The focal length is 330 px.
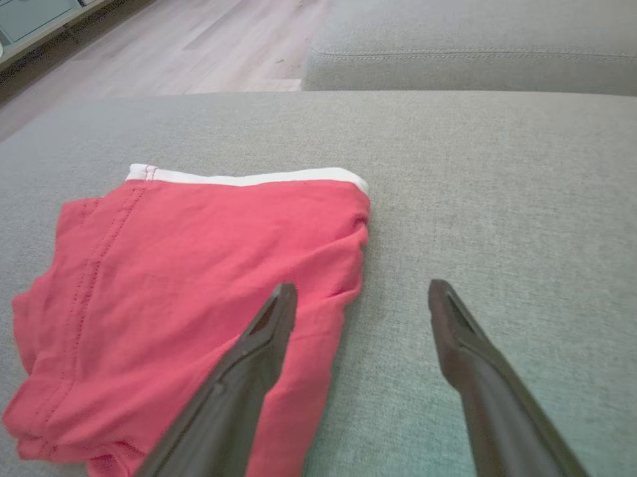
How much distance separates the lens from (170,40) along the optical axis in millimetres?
1810

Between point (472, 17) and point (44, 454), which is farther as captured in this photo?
point (472, 17)

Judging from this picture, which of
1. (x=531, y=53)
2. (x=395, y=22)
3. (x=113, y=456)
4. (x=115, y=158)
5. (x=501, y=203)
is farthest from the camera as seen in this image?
(x=395, y=22)

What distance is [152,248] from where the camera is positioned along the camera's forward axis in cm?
17.3

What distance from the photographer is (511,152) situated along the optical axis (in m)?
0.22

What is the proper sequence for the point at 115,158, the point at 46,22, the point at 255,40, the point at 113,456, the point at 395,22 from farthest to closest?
the point at 46,22, the point at 255,40, the point at 395,22, the point at 115,158, the point at 113,456

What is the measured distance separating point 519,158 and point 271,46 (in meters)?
1.53

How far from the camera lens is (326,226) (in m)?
0.17

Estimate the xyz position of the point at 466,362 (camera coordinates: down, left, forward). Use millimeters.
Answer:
(29, -35, 72)

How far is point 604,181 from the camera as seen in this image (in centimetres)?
18.9

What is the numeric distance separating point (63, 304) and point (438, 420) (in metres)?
0.18

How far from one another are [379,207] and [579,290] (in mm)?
121

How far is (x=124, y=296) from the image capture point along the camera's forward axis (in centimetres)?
16.1

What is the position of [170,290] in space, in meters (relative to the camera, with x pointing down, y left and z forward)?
(0.025, 0.069, 0.161)

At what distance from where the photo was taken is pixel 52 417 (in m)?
0.14

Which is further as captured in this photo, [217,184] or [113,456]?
[217,184]

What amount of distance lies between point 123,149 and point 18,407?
0.26 metres

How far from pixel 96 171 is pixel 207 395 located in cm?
32.5

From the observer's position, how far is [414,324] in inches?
6.19

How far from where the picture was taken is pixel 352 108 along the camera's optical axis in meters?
0.32

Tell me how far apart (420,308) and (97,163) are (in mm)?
330

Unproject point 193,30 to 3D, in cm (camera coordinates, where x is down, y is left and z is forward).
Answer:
(-109.2, 64.9, 185.8)
